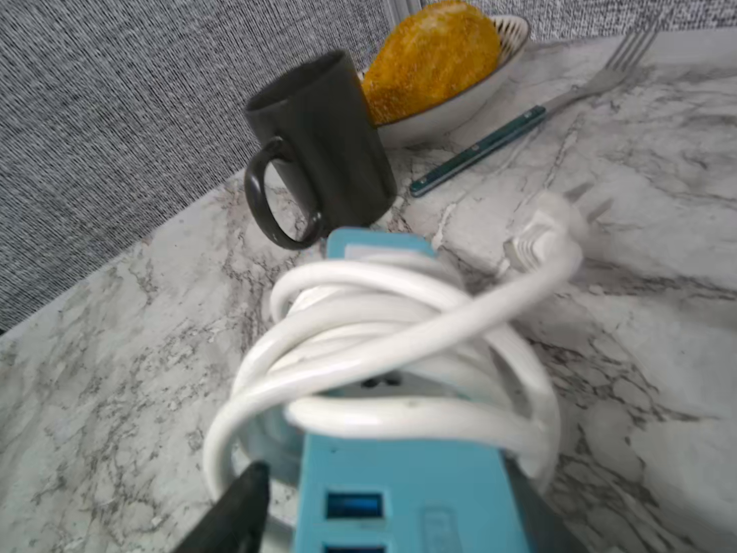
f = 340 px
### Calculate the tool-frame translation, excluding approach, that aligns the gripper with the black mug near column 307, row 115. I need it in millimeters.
Left 53 mm; up 86 mm

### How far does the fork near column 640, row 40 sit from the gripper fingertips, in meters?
0.411 m

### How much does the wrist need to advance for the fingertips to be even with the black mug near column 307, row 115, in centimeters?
17.6 cm

